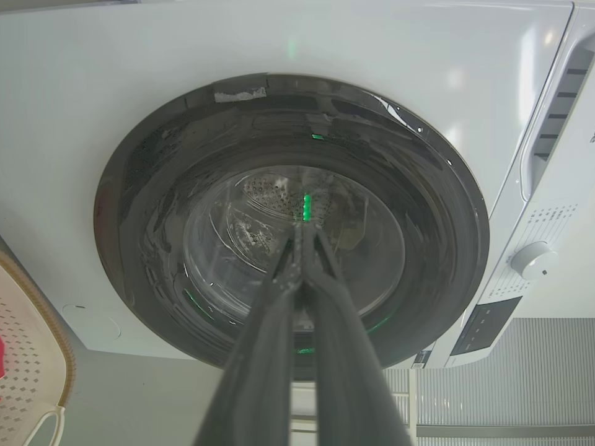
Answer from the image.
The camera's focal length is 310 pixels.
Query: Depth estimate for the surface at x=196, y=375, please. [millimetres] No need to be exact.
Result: 1185
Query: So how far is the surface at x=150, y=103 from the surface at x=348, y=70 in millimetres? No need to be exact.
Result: 208
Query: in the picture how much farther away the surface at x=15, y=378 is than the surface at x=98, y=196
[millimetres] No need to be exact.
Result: 98
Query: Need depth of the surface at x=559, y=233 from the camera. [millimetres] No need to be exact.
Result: 410
